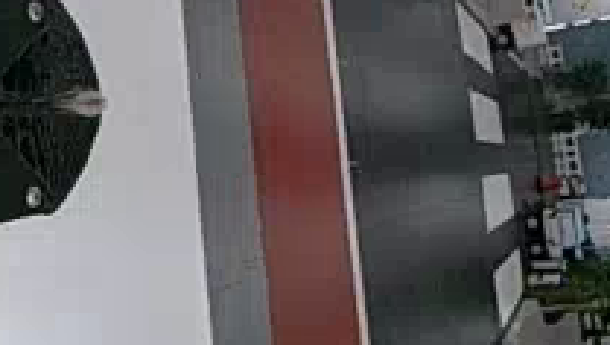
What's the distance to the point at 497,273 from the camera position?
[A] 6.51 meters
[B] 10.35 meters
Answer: A
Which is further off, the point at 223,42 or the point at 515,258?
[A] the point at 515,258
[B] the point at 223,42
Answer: A
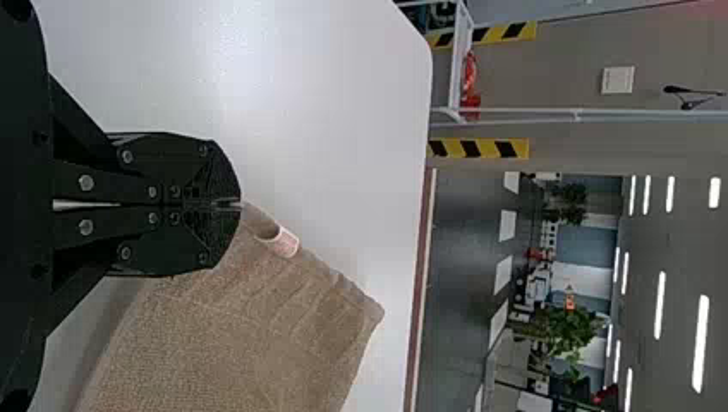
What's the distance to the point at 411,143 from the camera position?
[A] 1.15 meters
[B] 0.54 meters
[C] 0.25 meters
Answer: B
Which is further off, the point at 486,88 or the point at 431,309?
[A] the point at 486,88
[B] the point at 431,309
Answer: B
